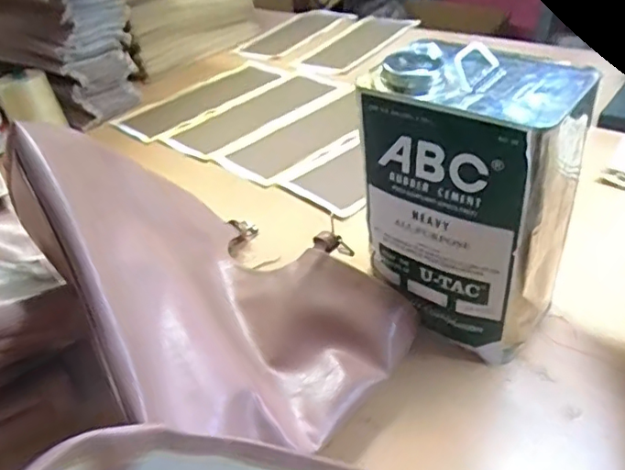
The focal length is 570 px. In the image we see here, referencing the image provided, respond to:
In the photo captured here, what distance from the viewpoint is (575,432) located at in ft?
1.434

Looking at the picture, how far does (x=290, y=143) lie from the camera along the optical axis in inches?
35.57

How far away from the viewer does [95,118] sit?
37.69 inches

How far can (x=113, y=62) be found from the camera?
954mm

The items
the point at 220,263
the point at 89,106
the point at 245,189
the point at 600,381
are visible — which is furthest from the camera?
the point at 89,106

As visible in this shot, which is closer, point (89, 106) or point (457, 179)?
point (457, 179)

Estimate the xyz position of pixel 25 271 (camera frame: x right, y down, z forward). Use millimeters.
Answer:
(-259, 33, 511)

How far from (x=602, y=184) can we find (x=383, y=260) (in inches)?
13.72

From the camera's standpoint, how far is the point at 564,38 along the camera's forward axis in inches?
88.17

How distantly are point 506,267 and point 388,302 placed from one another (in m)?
0.109

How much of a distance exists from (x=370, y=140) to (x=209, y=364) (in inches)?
8.36

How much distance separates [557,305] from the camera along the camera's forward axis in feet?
1.784

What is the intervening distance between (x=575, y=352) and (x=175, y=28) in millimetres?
955

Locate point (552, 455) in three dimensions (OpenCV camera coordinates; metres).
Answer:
(0.181, 0.166, 0.428)

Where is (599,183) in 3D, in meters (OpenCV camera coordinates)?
(0.353, -0.064, 0.696)

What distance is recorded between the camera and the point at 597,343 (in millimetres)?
503

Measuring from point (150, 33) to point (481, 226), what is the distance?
2.841 ft

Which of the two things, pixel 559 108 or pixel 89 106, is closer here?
pixel 559 108

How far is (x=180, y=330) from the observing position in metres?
0.433

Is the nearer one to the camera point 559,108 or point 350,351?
point 559,108

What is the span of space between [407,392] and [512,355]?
0.324 feet

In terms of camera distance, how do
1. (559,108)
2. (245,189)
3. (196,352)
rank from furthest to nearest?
1. (245,189)
2. (196,352)
3. (559,108)

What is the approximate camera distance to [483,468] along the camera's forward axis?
42.6cm
